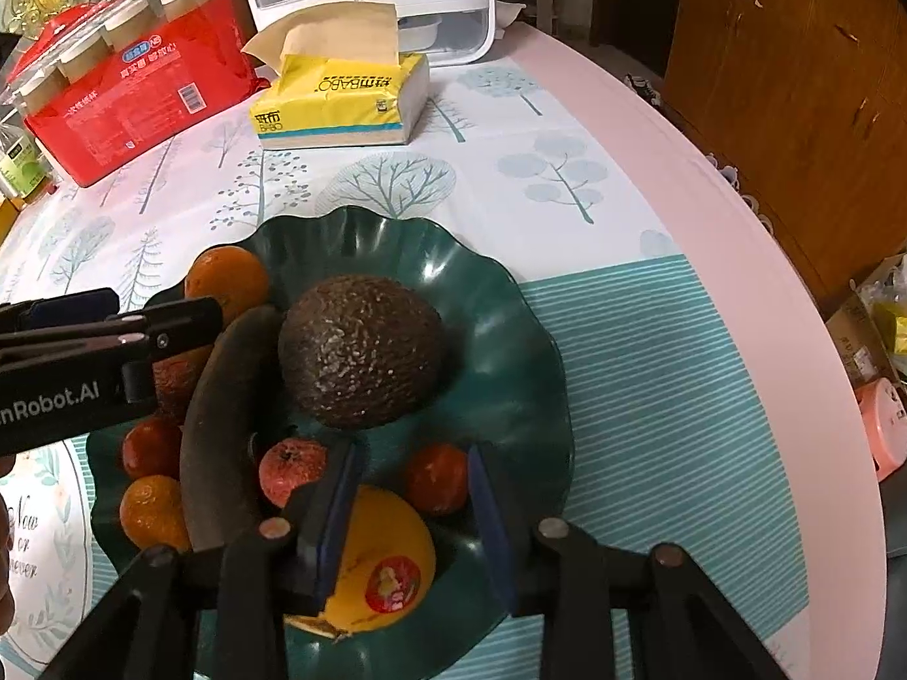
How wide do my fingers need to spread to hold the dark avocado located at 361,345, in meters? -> around 0.062 meters
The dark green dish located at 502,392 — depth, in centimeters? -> around 16.3 centimeters
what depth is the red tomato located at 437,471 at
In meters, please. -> around 0.141 meters
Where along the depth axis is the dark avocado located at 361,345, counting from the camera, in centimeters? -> around 13.1 centimeters
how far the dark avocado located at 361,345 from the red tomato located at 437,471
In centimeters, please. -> around 5.4 centimeters
